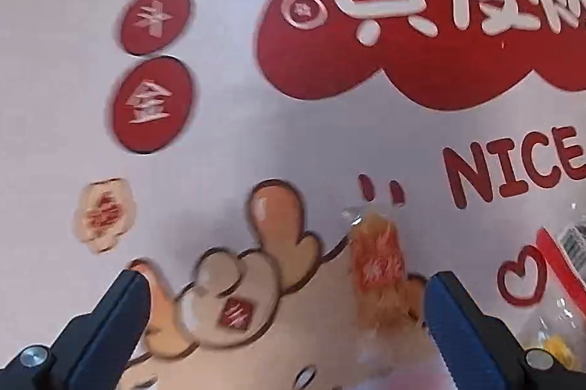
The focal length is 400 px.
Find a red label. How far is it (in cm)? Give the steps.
Pixel: (150, 108)
Endpoints: (120, 143), (184, 66)
Size in pixels = √((184 - 120)² + (143 - 66)²) = 100 px
Physical size ≈ 5.7 cm
Depth = focal length × physical size / size in pixels = 400 × 5.7 / 100 = 22.8 cm
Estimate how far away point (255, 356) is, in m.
0.163
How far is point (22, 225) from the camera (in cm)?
19.8
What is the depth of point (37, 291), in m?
0.183
